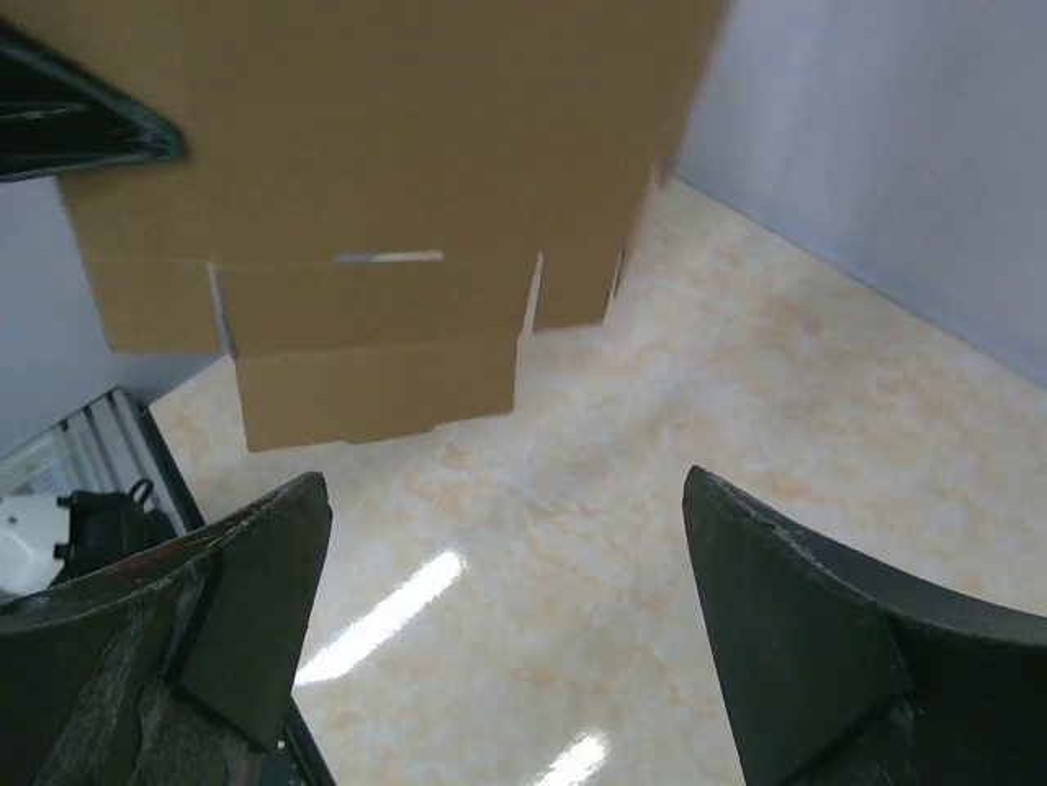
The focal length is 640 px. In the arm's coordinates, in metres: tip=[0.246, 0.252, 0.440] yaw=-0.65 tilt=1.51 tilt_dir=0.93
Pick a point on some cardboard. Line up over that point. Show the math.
Cardboard: pixel (496, 135)
Going straight down, the gripper lands at: (594, 751)
Error right in the picture ≈ -0.014 m
Error up in the picture ≈ 0.210 m
Picture right, in the arm's axes = (cos(yaw), sin(yaw)) = (cos(-0.65), sin(-0.65)) = (0.796, -0.605)
Picture up, in the arm's axes = (-sin(yaw), cos(yaw)) = (0.605, 0.796)
Move = error right × picture right + error up × picture up = -0.014 × (0.796, -0.605) + 0.210 × (0.605, 0.796) = (0.116, 0.176) m
Goal = tip + move = (0.246, 0.252) + (0.116, 0.176) = (0.362, 0.428) m
Distance to move = √(0.116² + 0.176²) = 0.211 m
Lined up before moving (within 0.02 m)? 0.211 ≥ 0.02, so no
